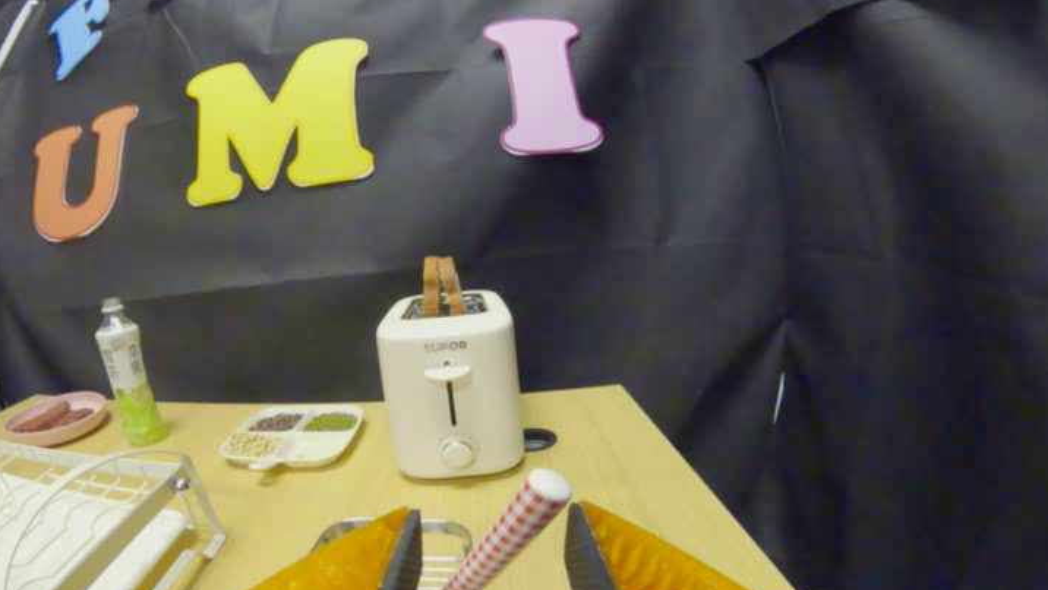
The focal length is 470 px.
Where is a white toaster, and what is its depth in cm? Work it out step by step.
Position in the image: (447, 355)
Opposite edges: (383, 392), (518, 377)
Apparent size = sqrt((518 - 383)^2 + (392 - 377)^2) = 136 px
Physical size: about 11.7 cm
Depth = focal length * physical size / apparent size = 470 * 11.7 / 136 = 40.4 cm
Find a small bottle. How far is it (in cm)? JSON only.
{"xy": [114, 335], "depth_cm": 44.8}
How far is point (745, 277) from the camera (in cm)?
73.5
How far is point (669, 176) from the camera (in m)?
0.716
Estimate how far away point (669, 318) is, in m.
0.758
